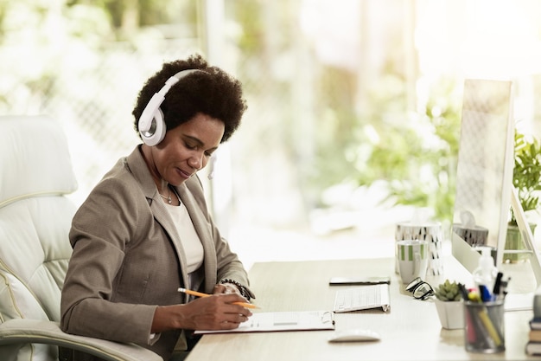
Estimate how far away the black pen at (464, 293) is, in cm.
280.3
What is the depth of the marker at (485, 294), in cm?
278.1
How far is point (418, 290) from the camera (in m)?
3.284
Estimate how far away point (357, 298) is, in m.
3.250
